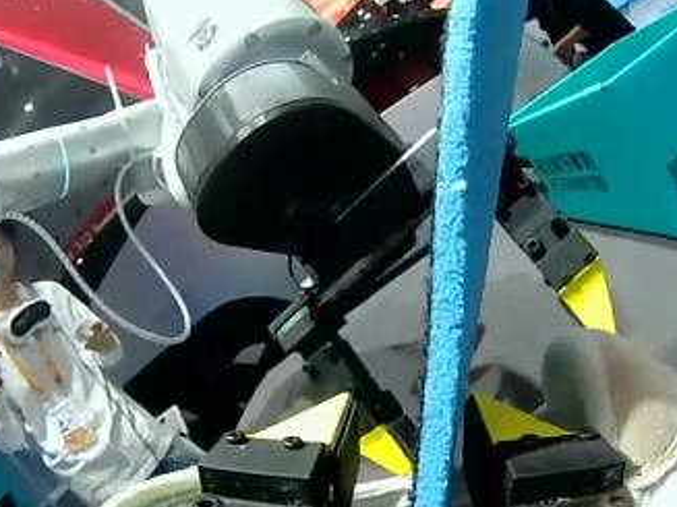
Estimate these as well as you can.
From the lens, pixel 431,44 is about 2.38 m away.
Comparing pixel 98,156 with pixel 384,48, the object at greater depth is pixel 384,48.
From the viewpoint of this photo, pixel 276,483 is 0.08 m away.
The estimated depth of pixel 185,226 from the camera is 2.71 m.
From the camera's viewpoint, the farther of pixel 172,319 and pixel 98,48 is pixel 98,48.
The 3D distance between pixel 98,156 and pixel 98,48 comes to 6.18 m.
